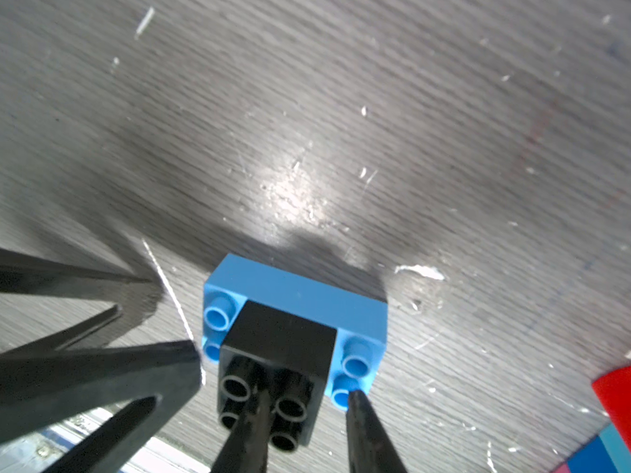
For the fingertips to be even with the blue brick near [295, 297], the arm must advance 0.9 inches.
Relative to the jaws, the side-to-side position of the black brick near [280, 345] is 0.4 inches left.
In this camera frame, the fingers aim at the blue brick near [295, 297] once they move up.
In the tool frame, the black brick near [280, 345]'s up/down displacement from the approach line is 0.7 inches up.
